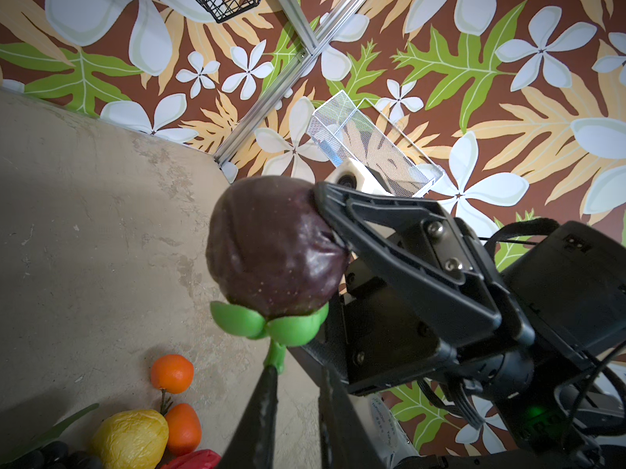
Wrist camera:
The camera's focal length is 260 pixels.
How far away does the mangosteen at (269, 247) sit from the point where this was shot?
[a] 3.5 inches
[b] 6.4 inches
a
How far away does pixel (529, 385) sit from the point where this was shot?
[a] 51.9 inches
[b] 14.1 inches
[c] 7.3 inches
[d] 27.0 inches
c
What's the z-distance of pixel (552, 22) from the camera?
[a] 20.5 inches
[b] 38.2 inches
a
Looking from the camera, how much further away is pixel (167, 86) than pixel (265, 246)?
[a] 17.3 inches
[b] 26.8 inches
a
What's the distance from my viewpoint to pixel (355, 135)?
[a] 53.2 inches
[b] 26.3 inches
b
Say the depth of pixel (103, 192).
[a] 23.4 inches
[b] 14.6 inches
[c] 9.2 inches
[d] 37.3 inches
b
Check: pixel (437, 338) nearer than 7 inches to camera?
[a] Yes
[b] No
a
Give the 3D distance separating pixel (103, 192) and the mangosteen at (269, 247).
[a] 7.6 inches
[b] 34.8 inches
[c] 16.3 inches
c
